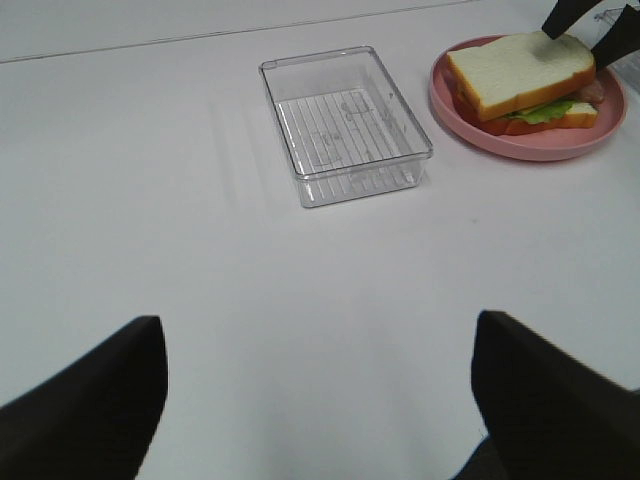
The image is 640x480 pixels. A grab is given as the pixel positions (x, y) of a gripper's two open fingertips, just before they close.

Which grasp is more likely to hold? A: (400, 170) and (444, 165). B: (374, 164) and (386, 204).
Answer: B

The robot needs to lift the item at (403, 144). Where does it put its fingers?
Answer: [[375, 128], [446, 157]]

